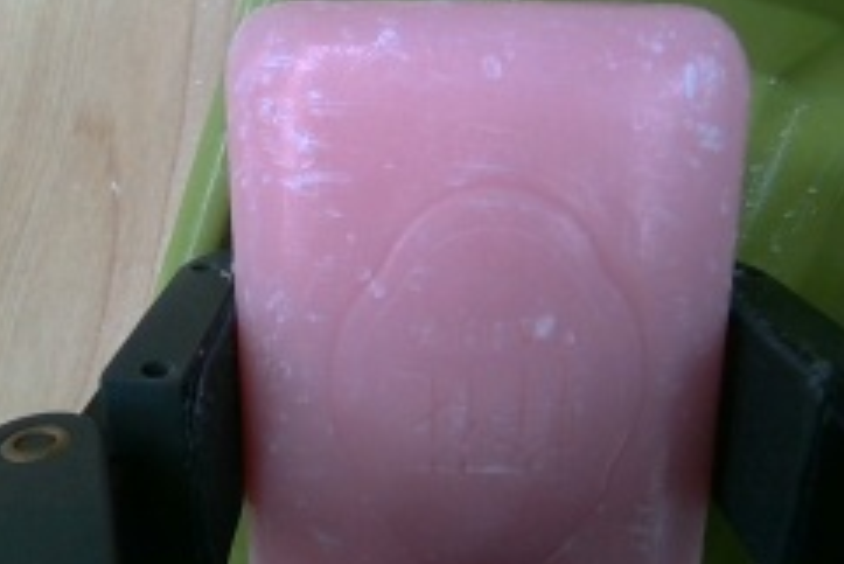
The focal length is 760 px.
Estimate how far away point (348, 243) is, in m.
0.065
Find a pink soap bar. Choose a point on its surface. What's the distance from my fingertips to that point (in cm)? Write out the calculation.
Where the fingertips would meet: at (456, 308), depth: about 11.2 cm
Pink soap bar: at (488, 145), depth: about 6.3 cm
Ahead = object depth - fingertip depth = 6.3 - 11.2 = -4.9 cm
Right of the fingertips: about -0.2 cm
Down from the fingertips: about -1.4 cm
Total distance = sqrt(ahead^2 + right^2 + down^2) = sqrt((-4.9)^2 + (-0.2)^2 + (-1.4)^2) = 5.1 cm
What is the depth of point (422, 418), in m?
0.068
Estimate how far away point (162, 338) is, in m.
0.072
